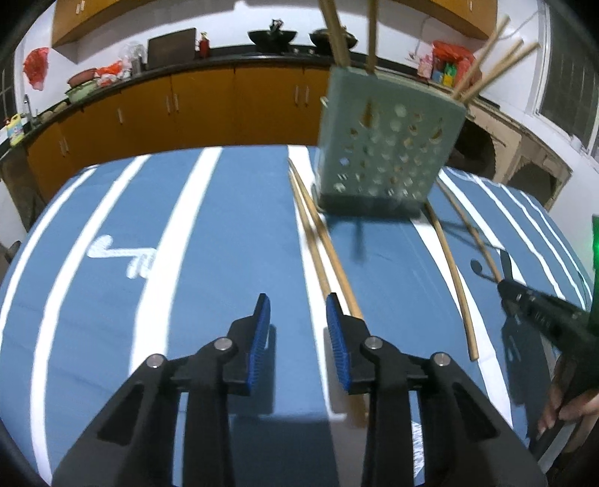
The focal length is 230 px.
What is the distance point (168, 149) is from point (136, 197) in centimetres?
131.6

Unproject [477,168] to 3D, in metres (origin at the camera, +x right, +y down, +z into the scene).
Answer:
(1.054, -0.448, 0.995)

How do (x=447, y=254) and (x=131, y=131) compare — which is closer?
(x=447, y=254)

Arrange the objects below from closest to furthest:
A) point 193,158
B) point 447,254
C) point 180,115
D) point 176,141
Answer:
point 447,254
point 193,158
point 180,115
point 176,141

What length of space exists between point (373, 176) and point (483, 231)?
0.201 metres

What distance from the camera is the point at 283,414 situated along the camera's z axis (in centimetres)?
10.7

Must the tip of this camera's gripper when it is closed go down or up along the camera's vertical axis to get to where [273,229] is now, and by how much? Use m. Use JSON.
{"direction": "up", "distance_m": 0.049}

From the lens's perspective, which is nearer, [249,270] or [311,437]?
[311,437]

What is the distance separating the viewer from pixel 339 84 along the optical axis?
5.36 inches

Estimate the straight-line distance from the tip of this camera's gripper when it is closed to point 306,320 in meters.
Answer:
0.029

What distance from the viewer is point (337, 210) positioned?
232 millimetres

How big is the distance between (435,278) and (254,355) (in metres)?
0.181

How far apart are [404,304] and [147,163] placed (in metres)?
0.388

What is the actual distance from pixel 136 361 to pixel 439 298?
244mm

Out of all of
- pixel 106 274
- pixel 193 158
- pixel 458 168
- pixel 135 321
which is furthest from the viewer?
pixel 458 168

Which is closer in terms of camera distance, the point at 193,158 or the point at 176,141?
the point at 193,158

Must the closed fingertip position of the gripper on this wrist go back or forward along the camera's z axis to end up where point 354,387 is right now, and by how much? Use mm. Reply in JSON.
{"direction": "back", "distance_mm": 67}

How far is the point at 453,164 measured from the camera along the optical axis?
0.988 meters

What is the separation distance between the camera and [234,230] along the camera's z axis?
0.206 metres

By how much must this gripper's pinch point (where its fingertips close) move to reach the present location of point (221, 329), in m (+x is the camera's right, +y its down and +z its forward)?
(-0.052, 0.022, 0.011)

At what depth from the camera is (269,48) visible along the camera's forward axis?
102.0 centimetres

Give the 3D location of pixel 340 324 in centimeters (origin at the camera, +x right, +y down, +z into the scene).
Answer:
(1.8, 3.4, 9.3)

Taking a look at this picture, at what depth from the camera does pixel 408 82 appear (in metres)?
0.133

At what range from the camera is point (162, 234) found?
0.195 meters

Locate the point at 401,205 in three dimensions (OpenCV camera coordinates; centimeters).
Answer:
(11.2, -4.3, 23.2)

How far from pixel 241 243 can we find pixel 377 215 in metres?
0.145

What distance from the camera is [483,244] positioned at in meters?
0.229
